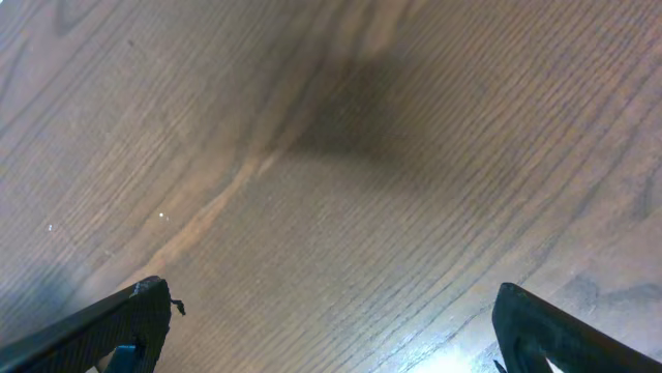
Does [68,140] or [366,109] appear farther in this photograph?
[68,140]

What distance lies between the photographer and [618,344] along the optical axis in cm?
6.2

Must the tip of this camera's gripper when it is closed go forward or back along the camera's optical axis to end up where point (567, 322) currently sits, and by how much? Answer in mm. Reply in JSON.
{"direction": "back", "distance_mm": 26}

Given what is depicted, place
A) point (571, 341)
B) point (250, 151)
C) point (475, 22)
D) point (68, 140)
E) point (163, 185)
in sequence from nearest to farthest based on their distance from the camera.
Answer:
point (571, 341) < point (475, 22) < point (250, 151) < point (163, 185) < point (68, 140)

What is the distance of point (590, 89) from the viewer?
0.633 ft

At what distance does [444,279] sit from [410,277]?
0.021m

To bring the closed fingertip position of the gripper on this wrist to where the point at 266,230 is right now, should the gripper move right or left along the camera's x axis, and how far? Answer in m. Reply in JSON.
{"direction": "left", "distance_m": 0.045}

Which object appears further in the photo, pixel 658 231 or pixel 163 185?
pixel 163 185

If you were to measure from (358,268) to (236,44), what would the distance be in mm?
194

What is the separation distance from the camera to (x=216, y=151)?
260mm

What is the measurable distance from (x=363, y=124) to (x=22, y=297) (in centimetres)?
34.9

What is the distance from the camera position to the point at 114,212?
0.285 m

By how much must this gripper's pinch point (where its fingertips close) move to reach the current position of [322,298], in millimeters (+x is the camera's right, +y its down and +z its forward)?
(-4, 43, 134)

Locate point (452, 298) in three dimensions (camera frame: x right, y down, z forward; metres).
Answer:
(0.077, 0.070, 0.206)

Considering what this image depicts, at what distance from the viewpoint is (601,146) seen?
18.9 centimetres

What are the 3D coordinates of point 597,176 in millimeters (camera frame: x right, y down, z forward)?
(153, -5, 189)

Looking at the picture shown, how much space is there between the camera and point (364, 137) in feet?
0.750

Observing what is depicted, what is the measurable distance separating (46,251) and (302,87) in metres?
0.280

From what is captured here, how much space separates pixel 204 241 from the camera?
0.258 metres

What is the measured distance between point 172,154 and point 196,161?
0.024m

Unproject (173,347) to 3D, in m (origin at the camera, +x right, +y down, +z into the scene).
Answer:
(-0.120, 0.126, 0.259)

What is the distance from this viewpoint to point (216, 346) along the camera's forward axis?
0.817 feet

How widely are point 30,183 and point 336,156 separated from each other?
30.1 cm

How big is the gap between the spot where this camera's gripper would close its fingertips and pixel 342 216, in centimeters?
13.5

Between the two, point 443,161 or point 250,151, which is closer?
point 443,161

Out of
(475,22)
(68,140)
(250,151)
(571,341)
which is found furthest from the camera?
(68,140)

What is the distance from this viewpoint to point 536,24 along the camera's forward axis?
0.203 m
